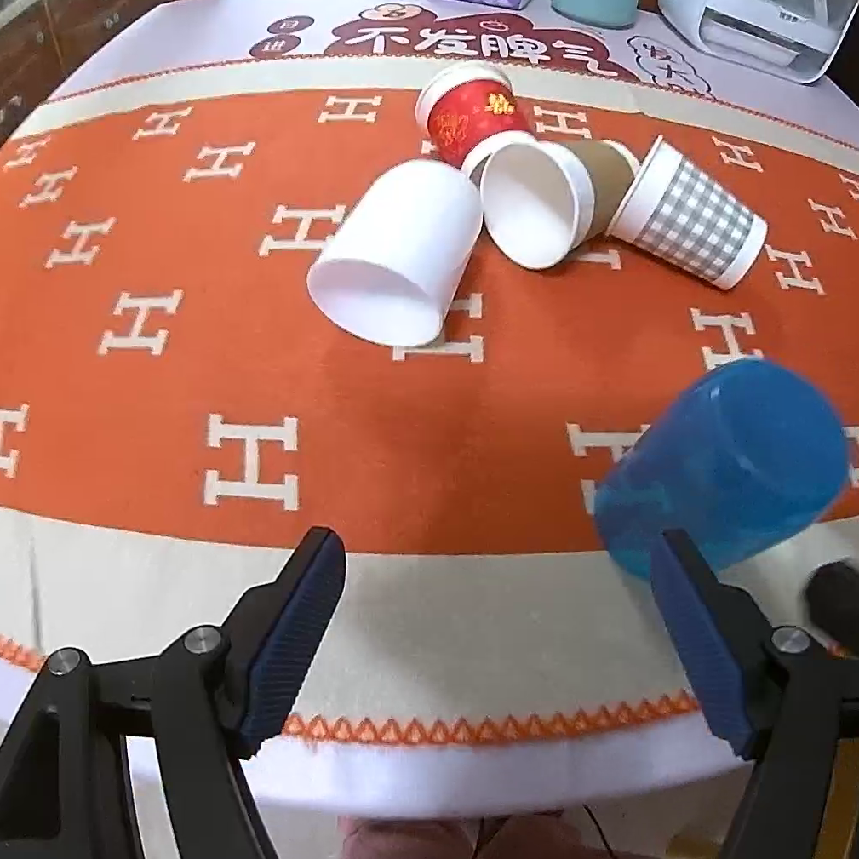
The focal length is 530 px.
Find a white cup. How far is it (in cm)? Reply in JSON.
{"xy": [399, 253], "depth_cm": 23.0}
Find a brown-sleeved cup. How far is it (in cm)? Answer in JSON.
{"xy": [548, 197], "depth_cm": 27.4}
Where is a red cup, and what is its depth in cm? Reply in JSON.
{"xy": [476, 112], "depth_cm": 29.9}
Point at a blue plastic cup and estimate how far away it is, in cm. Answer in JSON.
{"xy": [727, 466], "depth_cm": 15.0}
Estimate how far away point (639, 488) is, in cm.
19.5
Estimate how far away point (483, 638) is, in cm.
20.6
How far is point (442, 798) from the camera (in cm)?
16.9
